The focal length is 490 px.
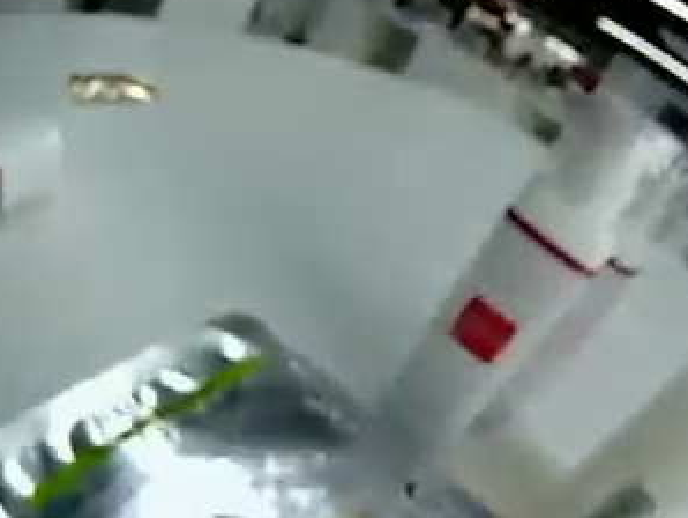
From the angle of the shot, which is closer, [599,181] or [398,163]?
[599,181]

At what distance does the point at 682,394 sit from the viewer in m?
0.108

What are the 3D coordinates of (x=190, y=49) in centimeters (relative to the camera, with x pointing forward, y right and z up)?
(46.3, -16.6, 22.0)

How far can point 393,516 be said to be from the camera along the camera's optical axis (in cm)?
12.8

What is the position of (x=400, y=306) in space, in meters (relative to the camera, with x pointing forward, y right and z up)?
(0.226, 0.026, -0.022)

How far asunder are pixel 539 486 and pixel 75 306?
0.595 feet

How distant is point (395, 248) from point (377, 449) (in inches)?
5.60

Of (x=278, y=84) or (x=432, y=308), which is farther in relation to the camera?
(x=278, y=84)

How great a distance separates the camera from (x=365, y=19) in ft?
10.855

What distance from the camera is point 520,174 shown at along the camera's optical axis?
59.3 centimetres

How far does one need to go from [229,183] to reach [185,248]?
0.069 metres

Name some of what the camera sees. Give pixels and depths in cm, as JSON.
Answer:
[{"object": "tray", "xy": [72, 512], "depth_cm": 9.6}]

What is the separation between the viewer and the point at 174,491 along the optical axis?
11.1 cm

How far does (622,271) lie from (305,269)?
13.3 cm

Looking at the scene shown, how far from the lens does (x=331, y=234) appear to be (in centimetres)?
25.7

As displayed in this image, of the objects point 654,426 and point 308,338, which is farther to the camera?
point 308,338

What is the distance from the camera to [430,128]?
57.2cm

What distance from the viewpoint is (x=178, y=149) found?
10.68 inches
